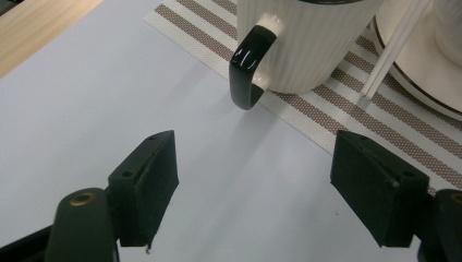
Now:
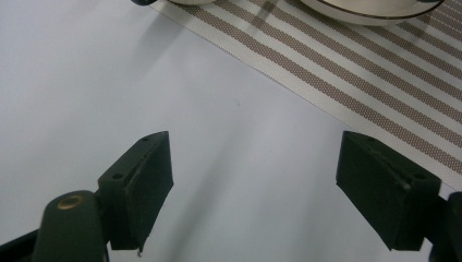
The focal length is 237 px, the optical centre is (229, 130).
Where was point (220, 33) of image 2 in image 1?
[317, 126]
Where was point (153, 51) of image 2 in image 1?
[247, 145]
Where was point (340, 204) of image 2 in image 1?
out of view
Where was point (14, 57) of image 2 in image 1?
[119, 145]
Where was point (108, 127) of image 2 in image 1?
[203, 230]
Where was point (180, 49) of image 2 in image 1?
[275, 143]
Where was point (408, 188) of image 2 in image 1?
on the gripper
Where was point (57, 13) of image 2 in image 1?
[156, 98]
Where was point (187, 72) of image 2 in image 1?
[283, 171]
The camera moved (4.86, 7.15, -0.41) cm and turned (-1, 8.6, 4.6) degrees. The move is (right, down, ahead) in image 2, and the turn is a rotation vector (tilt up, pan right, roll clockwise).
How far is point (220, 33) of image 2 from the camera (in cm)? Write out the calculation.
Same point in image 1: (317, 126)
Lens distortion: small
Corrected for the turn = (317, 126) rotated by (1, -8.6, -4.6) degrees = (278, 117)
Parallax in y = 117 − 33 = 84 px
Pixels from centre = 117 − 130 = -13 px
Depth = (focal length × move down − pixels from centre × move ahead) / parallax = (237 × 7.15 − (-13) × (-0.41)) / 84 = (1694.55 − 5.33) / 84 = 1689.22 / 84 = 20.1 cm
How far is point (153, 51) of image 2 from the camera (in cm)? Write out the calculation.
Same point in image 1: (247, 145)
Lens distortion: small
Corrected for the turn = (247, 145) rotated by (1, -8.6, -4.6) degrees = (212, 141)
Parallax in y = 141 − 51 = 90 px
Pixels from centre = 141 − 130 = 11 px
Depth = (focal length × move down − pixels from centre × move ahead) / parallax = (237 × 7.15 − 11 × (-0.41)) / 90 = (1694.55 − (-4.51)) / 90 = 1699.06 / 90 = 18.9 cm
